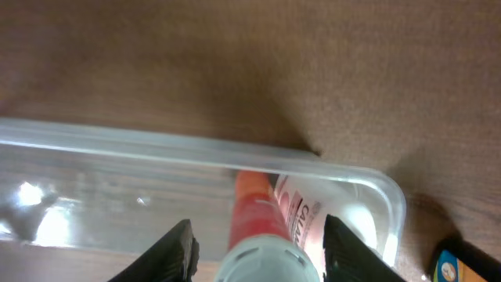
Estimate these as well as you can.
gripper approach offset of the container near column 133, row 180: 11.6 cm.
lateral move to align with the container near column 133, row 180: Left by 10.2 cm.
